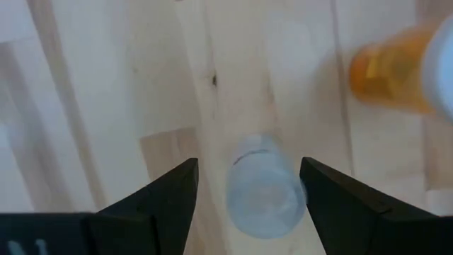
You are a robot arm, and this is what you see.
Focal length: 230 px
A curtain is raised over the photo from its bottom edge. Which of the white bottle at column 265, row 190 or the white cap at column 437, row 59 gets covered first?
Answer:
the white bottle
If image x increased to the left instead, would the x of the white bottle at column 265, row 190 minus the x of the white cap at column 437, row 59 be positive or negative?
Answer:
positive
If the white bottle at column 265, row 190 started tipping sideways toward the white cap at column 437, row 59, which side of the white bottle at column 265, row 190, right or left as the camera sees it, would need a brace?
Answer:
right
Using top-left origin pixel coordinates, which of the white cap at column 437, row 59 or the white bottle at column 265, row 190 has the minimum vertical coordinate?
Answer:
the white cap
